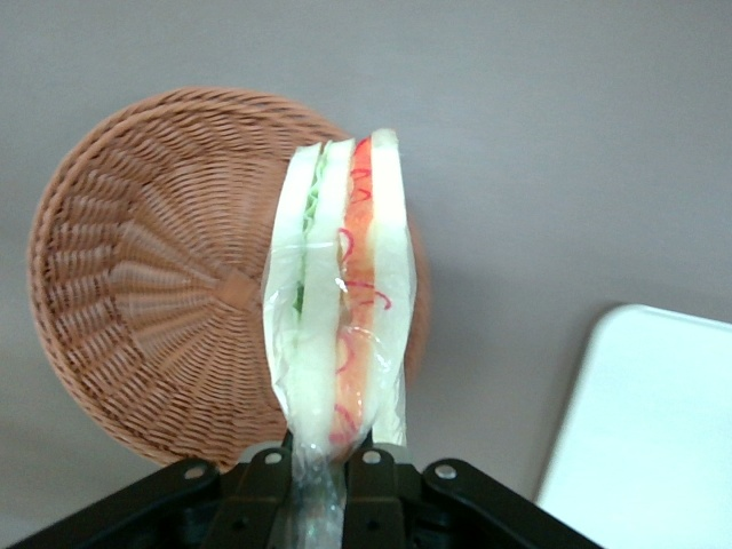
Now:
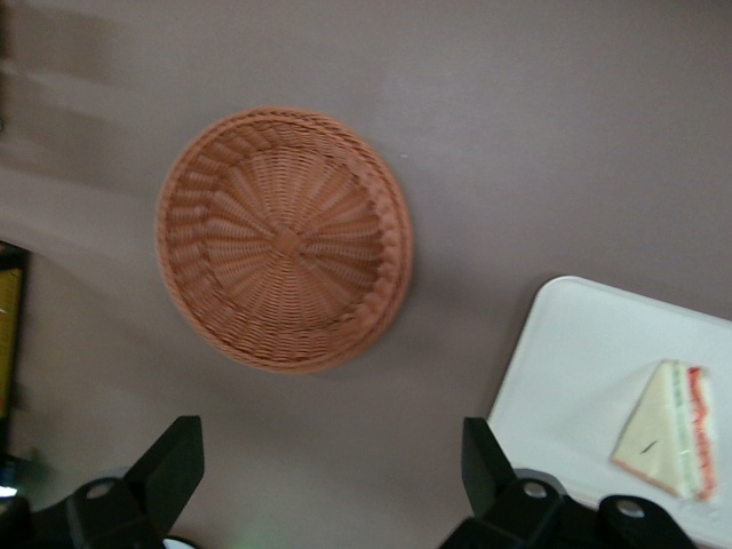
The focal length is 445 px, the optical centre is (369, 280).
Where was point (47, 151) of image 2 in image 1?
out of view
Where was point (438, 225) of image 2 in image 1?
[452, 249]
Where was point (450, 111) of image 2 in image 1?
[458, 88]
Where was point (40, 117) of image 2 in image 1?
out of view
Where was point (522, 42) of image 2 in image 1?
out of view
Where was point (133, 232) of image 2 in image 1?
[4, 290]
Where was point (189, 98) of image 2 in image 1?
[72, 88]
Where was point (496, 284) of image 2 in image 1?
[536, 323]
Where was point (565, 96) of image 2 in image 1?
[616, 59]
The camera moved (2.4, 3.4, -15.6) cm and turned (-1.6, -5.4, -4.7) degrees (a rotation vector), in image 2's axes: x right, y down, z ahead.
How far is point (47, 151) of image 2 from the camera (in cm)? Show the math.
In image 1: out of view, so can't triangulate
Estimated depth ≈ 56.2 cm
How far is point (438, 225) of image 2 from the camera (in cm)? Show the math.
In image 1: (452, 249)
Lens distortion: small
Without the rotation = (452, 249) rotated by (1.6, 5.4, 4.7) degrees = (499, 244)
Disparity in x = 499 - 438 = 61 px
Pixels from centre = 499 - 369 = 130 px
Depth = (focal length * move right - pixels from centre * move ahead) / disparity = (445 * 2.4 - 130 * (-15.6)) / 61 = (1068 - (-2028)) / 61 = 3096 / 61 = 50.8 cm
